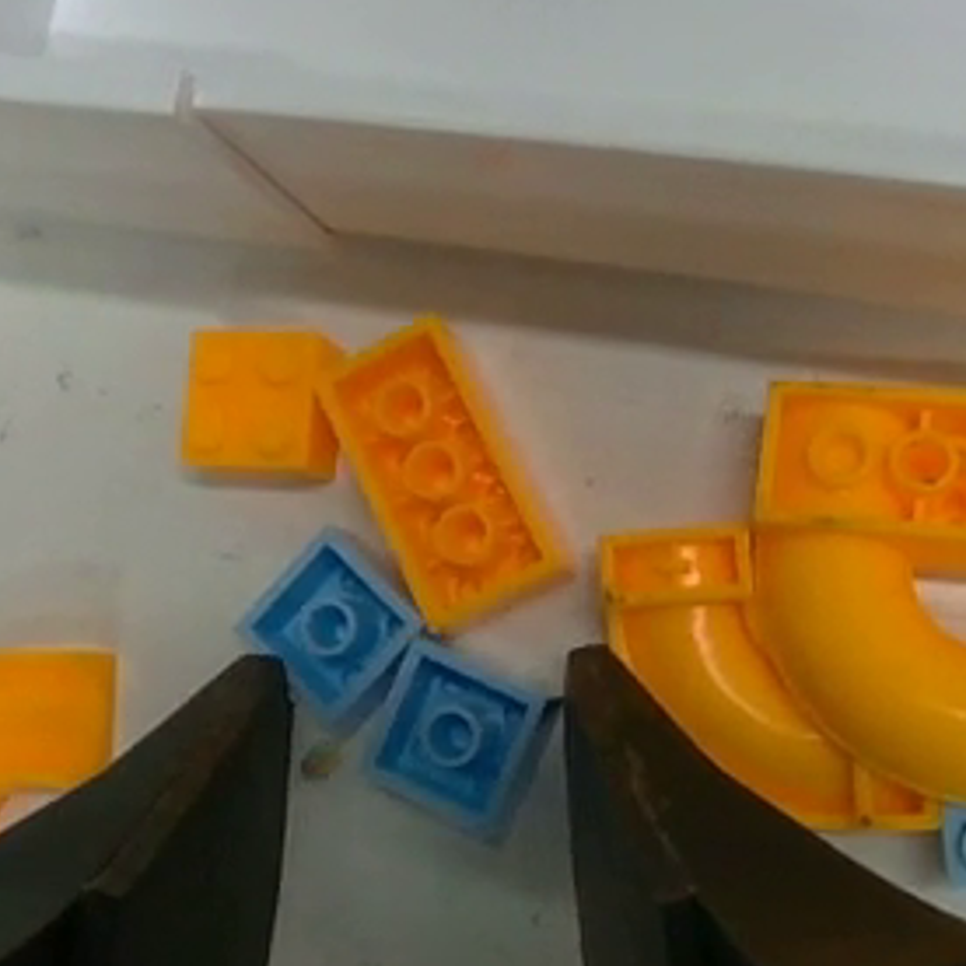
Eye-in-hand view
Input: Which side of the small square near column 456, row 740, right or left from the camera's view, can a gripper come in from sideways with no risk of bumping the orange brick near column 253, row 421?
Output: right
Input: If the image is read out row by row starting from the top, is the orange brick near column 253, row 421 reached after the small square near column 456, row 740?
Output: no
Input: If the small square near column 456, row 740 were turned to face the orange brick near column 253, row 421, would it be facing to the left or right in the photo?
Output: left
